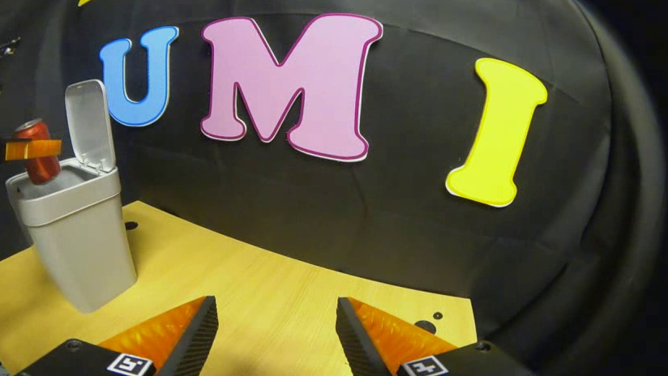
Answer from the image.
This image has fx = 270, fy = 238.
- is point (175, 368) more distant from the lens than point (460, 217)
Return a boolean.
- false
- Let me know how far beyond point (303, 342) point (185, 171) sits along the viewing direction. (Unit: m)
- My estimate is 0.186 m.
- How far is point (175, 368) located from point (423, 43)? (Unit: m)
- I'd say 0.505 m.
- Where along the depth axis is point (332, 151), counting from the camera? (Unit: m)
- Estimated at 0.463 m.
